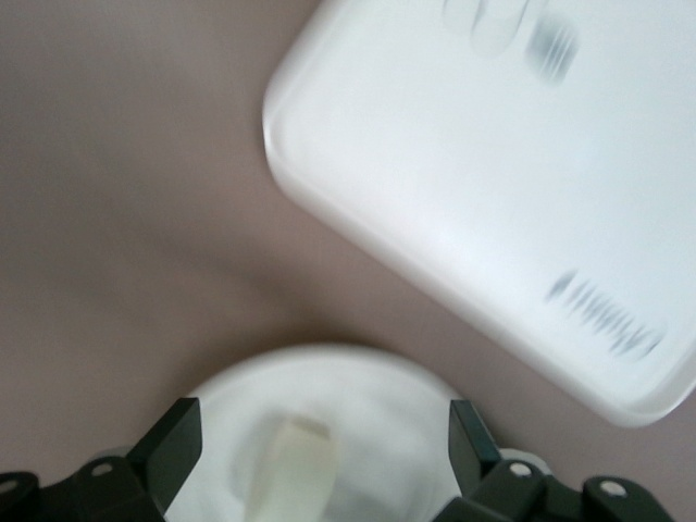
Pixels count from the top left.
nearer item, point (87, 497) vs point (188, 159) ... point (87, 497)
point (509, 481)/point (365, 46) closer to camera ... point (509, 481)
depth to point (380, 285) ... 232 millimetres
